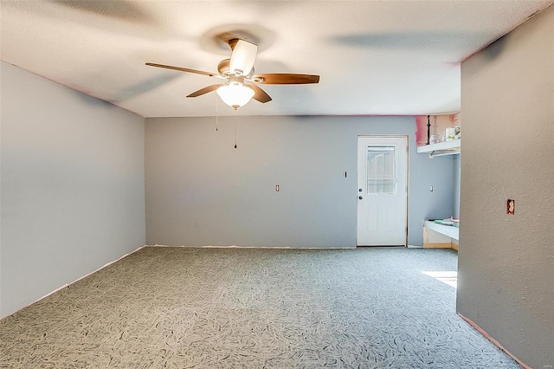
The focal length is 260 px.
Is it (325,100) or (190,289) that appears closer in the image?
(190,289)

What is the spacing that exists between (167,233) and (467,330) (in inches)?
172

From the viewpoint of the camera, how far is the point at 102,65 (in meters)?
2.41

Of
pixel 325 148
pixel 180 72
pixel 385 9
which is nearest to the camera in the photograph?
pixel 385 9

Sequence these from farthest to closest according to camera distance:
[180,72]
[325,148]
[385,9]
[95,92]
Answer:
[325,148]
[95,92]
[180,72]
[385,9]

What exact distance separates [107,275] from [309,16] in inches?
145

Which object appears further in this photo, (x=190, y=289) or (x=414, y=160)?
(x=414, y=160)

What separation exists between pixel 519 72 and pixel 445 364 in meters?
2.09

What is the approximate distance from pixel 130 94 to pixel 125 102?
1.50 feet

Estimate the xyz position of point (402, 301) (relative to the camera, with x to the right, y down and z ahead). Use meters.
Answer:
(1.29, 1.21, 2.63)

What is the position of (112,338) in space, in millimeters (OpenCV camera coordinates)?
(-1315, 1225, 2037)

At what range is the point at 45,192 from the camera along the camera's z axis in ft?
8.95

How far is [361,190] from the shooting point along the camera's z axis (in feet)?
14.8

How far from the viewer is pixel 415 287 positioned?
9.73ft

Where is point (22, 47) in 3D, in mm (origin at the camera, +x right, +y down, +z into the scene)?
(-2049, -1106, 2061)

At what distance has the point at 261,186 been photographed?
4.50m

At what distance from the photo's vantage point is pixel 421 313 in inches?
94.6

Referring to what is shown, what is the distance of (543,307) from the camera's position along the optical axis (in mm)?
1600

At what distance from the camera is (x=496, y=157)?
6.38ft

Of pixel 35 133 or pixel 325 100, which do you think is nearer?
pixel 35 133

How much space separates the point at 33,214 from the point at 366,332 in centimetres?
338

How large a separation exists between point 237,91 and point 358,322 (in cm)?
222

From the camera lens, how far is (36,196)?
2635 mm
